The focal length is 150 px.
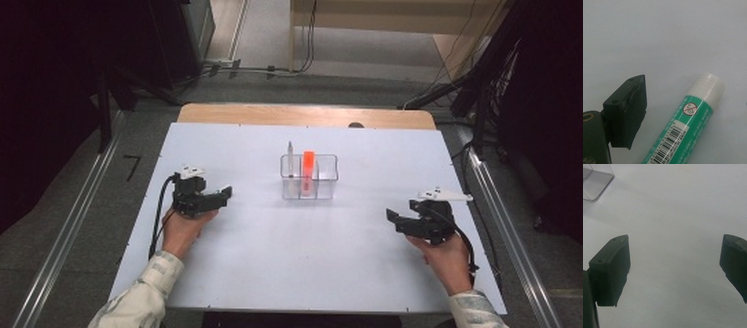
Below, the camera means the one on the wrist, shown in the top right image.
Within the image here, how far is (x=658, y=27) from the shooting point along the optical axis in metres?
0.177

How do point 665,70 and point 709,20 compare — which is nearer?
point 665,70

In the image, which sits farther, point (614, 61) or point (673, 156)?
point (614, 61)

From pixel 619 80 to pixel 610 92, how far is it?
0.045ft

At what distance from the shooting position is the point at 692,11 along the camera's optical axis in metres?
0.197

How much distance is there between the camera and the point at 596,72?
14.4 centimetres

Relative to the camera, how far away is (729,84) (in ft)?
0.469

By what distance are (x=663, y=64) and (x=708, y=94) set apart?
0.060m

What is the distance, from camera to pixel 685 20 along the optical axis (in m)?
0.187

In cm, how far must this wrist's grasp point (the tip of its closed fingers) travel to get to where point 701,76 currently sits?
1.5

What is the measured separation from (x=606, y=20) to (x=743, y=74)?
0.166 metres

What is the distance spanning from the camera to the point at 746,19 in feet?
0.644

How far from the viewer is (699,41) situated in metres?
0.170

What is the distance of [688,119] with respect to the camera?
9.9cm

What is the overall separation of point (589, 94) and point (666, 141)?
80mm

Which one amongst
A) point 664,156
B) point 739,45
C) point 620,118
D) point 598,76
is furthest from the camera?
point 739,45

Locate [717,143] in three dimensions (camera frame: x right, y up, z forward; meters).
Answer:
(0.042, -0.050, 0.115)

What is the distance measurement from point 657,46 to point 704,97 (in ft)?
0.270

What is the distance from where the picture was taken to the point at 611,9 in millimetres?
189

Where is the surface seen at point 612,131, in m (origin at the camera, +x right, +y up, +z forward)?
(-0.023, -0.022, 0.069)

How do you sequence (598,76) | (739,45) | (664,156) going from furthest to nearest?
(739,45)
(598,76)
(664,156)

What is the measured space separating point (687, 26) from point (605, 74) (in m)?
0.109

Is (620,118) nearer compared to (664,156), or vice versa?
(620,118)

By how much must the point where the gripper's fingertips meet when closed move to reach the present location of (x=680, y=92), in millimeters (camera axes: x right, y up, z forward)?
(-8, -8, 27)

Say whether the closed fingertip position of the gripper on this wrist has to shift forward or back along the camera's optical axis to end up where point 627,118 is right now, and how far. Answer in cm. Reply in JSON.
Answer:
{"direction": "back", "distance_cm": 3.8}

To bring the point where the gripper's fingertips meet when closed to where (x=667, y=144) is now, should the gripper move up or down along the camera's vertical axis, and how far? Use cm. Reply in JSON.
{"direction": "down", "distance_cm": 3.6}

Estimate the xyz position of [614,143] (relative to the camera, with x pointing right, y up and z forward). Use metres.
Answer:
(-0.023, -0.028, 0.071)
